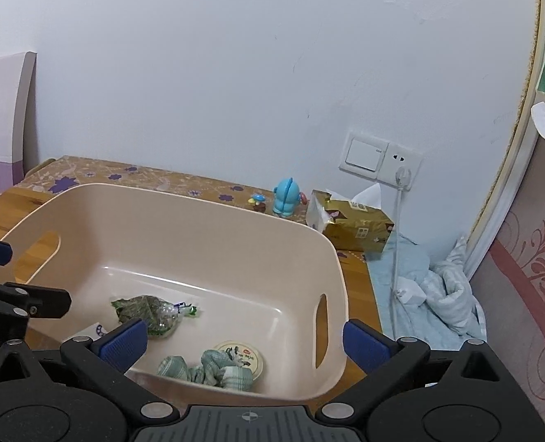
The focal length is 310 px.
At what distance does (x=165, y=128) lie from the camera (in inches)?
24.77

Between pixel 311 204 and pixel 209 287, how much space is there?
0.272m

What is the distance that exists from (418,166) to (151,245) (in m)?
0.562

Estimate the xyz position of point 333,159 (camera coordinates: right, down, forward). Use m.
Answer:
(0.131, -0.131, 0.638)

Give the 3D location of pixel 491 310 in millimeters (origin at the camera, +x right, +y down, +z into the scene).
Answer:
(516, 189, 558)

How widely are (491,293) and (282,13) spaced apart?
2.468 ft

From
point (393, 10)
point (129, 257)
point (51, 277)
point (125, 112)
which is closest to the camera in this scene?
point (51, 277)

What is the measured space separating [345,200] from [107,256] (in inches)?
15.49

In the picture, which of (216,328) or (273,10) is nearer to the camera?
(216,328)

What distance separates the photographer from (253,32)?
525 mm

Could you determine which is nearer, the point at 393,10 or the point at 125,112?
the point at 393,10

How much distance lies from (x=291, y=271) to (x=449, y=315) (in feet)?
1.190

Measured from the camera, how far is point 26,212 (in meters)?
0.424

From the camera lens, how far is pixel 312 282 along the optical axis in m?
0.315

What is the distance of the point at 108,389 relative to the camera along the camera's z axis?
2.21 inches

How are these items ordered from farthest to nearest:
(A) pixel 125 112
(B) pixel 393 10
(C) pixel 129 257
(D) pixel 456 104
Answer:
(A) pixel 125 112
(D) pixel 456 104
(B) pixel 393 10
(C) pixel 129 257

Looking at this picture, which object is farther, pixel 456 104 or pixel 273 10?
pixel 456 104

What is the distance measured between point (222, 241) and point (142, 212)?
0.325ft

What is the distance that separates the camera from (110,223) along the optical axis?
0.334 meters

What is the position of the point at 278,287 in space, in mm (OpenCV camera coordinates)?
(8, 77, 350)

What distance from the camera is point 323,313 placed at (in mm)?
276

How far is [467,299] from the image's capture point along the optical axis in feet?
1.596

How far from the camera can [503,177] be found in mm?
581
